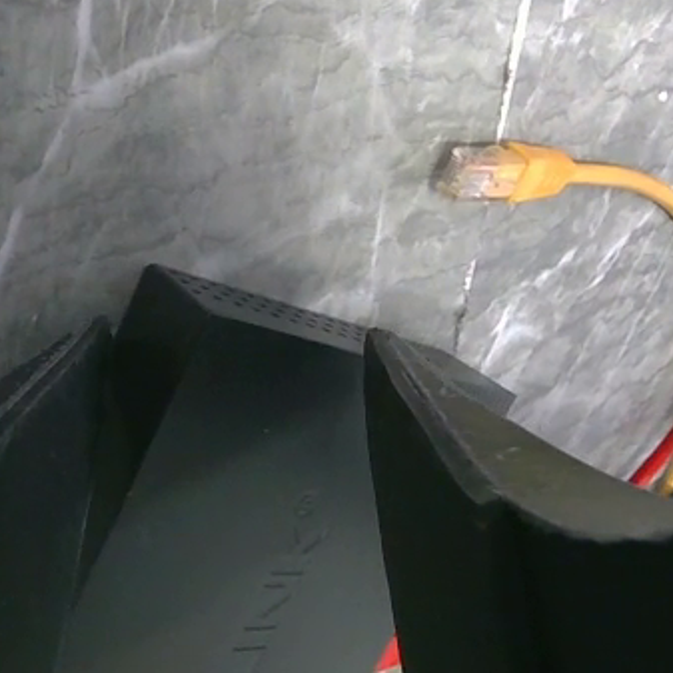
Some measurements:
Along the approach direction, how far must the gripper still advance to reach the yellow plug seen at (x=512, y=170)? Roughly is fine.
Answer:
5 centimetres
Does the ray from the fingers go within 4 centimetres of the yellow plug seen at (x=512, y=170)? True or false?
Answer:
false
